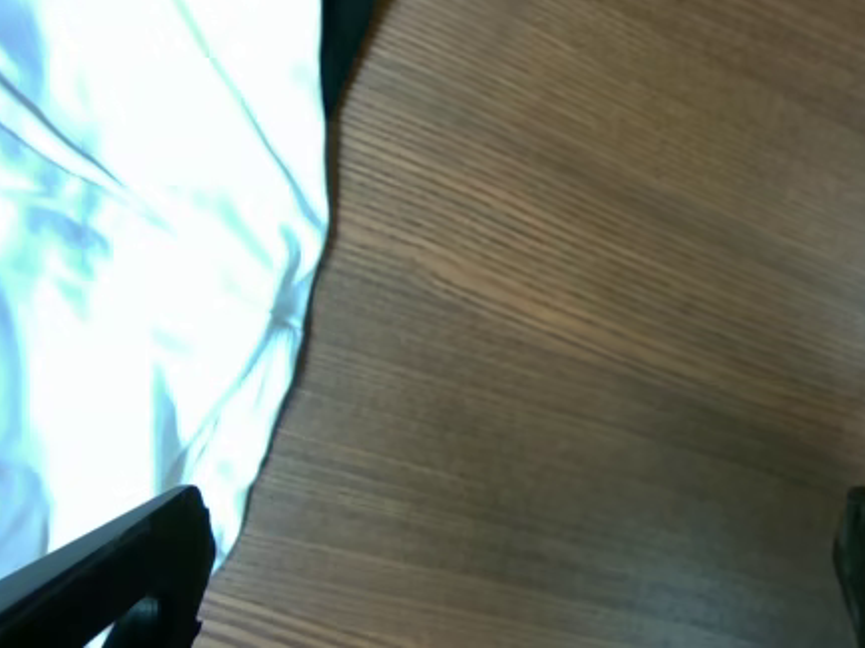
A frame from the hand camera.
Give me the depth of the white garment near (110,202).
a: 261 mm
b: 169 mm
b
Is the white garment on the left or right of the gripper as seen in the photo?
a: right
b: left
b
